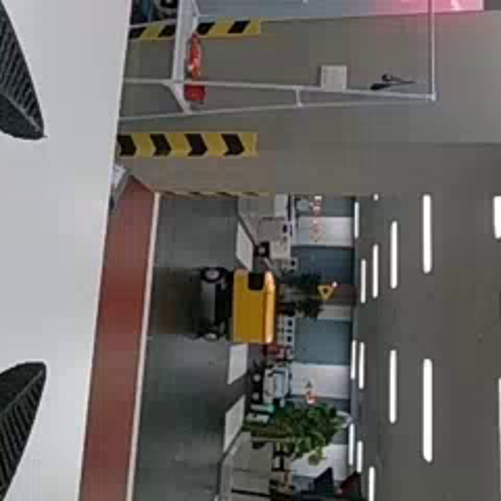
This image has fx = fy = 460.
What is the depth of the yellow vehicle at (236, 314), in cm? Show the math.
True size ~ 71.7 cm
Edges: (235, 342), (240, 271)
Size in the image = sqrt((240 - 235)**2 + (342 - 271)**2) = 71 px
Depth = focal length * true size / size in the image = 460 * 71.7 / 71 = 464.5 cm
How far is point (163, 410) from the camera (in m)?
3.607
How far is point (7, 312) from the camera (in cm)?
42.0
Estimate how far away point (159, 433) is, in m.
3.543
